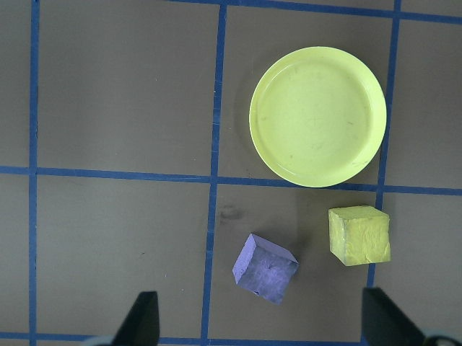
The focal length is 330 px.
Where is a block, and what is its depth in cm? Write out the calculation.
Pixel: (265, 267)
Edges: (239, 255), (289, 281)
Span in the image = √((289 - 239)² + (281 - 255)²) = 56 px
Physical span ≈ 7.7 cm
Depth = focal length · physical span / span in the image = 330 · 7.7 / 56 = 45.4 cm
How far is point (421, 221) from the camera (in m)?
0.487
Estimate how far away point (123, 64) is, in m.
0.443
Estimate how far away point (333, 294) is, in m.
0.492
